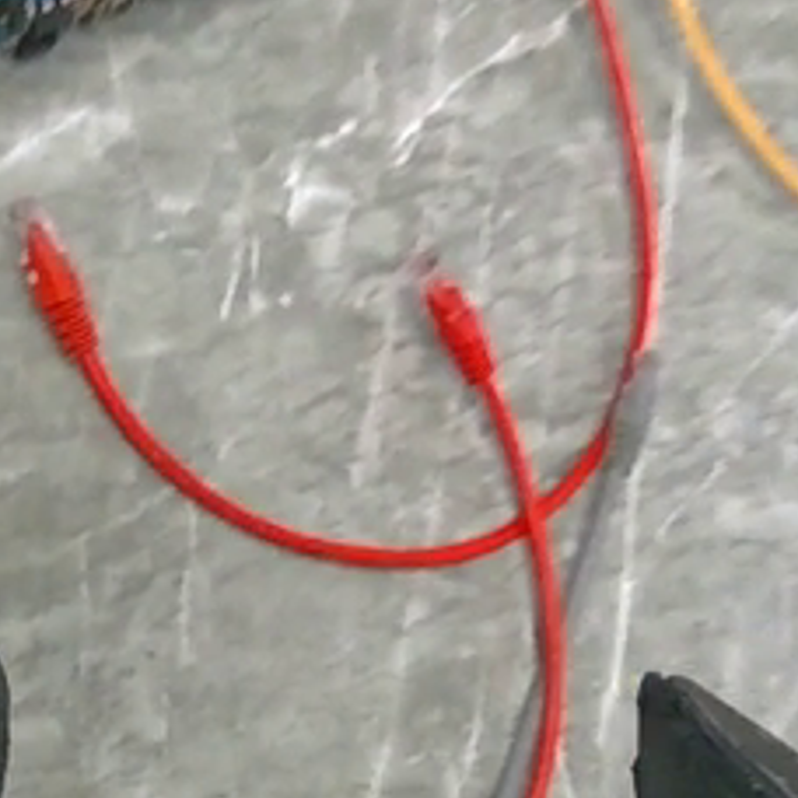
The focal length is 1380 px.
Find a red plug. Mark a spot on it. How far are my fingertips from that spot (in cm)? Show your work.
Where the fingertips would meet: pixel (318, 697), depth ~ 14.9 cm
Red plug: pixel (54, 288), depth ~ 36.4 cm
Forward = object depth - fingertip depth = 36.4 - 14.9 = 21.5 cm
Right of the fingertips ~ -7.9 cm
Down from the fingertips ~ -8.3 cm
Straight-line distance = sqrt(forward**2 + right**2 + down**2) = sqrt(21.5**2 + (-7.9)**2 + (-8.3)**2) = 24.4 cm
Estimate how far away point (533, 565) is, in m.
0.438
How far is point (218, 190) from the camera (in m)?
0.410
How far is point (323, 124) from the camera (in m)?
0.434
